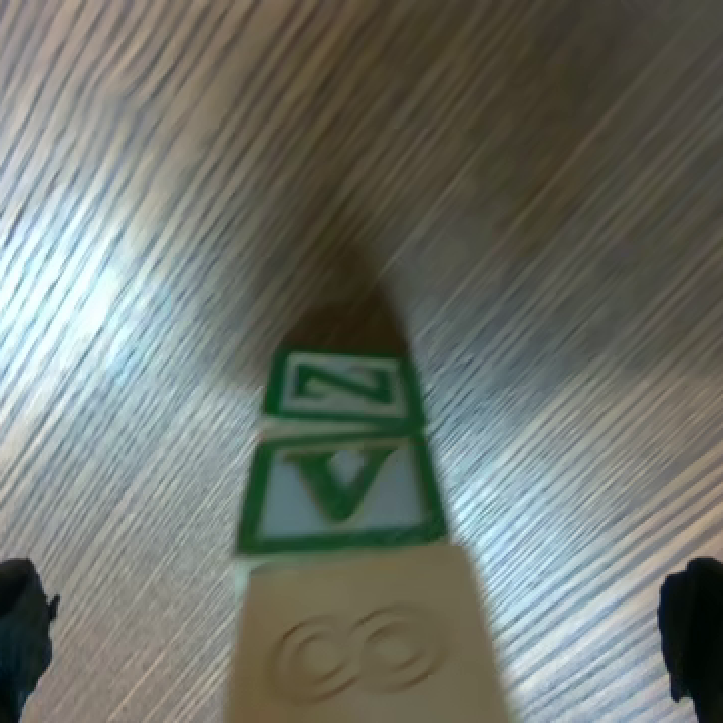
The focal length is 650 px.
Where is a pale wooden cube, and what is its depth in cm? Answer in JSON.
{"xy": [366, 649], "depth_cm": 7.1}
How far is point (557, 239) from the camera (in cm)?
13.1
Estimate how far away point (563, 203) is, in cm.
12.8
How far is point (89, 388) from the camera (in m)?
0.14
